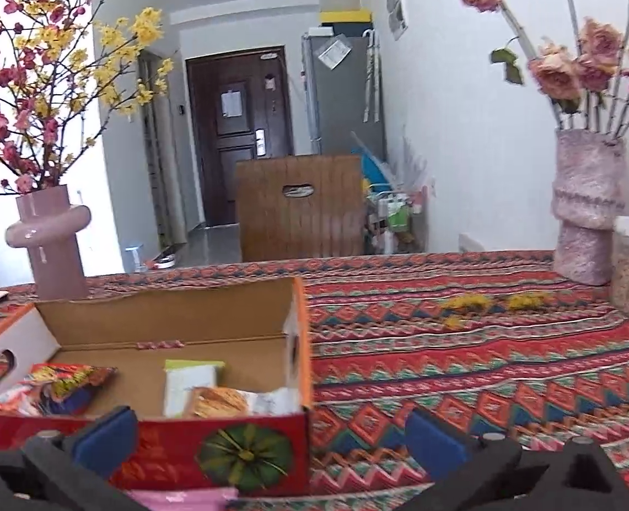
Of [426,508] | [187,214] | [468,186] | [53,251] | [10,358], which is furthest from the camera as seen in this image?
[187,214]

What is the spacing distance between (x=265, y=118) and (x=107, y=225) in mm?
2553

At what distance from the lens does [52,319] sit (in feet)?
1.382

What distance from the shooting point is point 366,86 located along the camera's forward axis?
296.1 cm

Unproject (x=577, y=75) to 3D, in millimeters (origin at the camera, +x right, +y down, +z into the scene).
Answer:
(330, -235, 400)

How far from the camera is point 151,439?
8.21 inches

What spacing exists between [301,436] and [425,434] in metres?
0.128

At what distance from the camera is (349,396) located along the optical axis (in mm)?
338

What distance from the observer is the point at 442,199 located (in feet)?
5.939

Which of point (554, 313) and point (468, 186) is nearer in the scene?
point (554, 313)

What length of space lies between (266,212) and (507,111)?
2.681 ft

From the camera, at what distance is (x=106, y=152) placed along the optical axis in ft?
8.726

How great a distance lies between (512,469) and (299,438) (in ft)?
0.536

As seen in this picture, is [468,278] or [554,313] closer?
[554,313]

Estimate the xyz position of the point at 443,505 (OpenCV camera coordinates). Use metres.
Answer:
(0.023, 0.042, 0.058)

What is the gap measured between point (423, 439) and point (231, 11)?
16.005 feet

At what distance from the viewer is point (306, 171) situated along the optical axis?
4.142 feet

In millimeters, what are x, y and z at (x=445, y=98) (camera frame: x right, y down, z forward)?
(572, -687, 1627)

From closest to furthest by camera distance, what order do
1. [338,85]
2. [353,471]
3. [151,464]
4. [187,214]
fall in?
[151,464], [353,471], [338,85], [187,214]

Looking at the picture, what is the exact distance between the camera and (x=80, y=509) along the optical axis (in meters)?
0.050

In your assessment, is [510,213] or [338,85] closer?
[510,213]

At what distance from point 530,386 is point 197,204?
4.785 metres

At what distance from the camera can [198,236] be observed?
4.465 m
